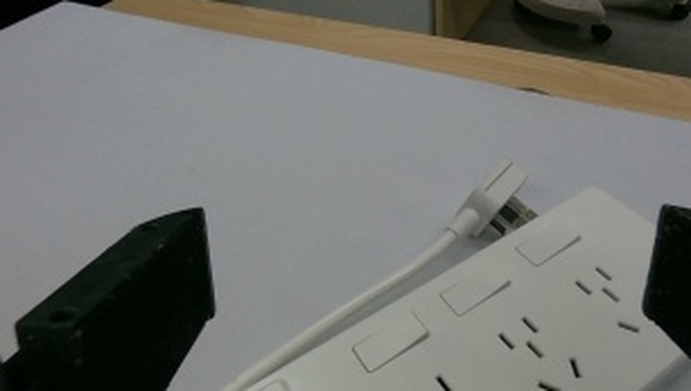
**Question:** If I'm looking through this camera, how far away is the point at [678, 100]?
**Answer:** About 35.2 cm

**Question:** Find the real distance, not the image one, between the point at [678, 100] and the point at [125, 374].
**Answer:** About 41.2 cm

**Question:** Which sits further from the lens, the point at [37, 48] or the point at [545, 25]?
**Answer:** The point at [545, 25]

